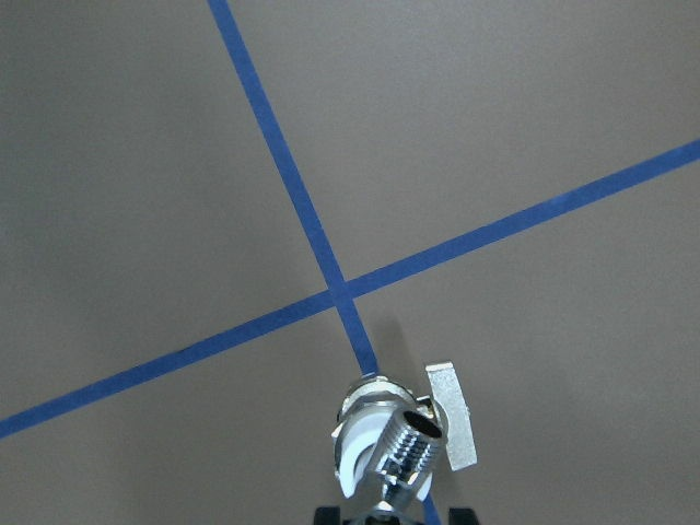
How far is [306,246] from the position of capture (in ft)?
0.91

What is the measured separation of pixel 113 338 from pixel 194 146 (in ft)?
0.39

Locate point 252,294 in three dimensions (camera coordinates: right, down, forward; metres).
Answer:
(-0.055, 0.019, 0.280)

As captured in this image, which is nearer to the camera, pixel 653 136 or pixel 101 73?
pixel 653 136

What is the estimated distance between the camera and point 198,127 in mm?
283

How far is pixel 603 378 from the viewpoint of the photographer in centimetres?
26.6

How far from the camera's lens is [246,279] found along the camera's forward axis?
28.1 cm

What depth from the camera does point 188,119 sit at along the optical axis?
0.28 m

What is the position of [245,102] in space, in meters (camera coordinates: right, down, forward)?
(-0.058, -0.088, 0.280)

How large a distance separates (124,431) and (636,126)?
326mm

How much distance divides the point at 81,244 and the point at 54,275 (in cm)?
2.4

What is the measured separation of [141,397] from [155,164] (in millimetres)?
132

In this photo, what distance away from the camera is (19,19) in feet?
0.95

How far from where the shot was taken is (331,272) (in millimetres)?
277

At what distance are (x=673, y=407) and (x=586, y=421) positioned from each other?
0.147 feet

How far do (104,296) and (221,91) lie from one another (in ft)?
0.44

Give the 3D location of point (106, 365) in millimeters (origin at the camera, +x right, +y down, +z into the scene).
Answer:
(-139, 60, 287)

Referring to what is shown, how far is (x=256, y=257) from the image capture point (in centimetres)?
28.0

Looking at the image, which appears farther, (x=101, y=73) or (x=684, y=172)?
(x=101, y=73)

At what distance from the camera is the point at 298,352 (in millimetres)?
279
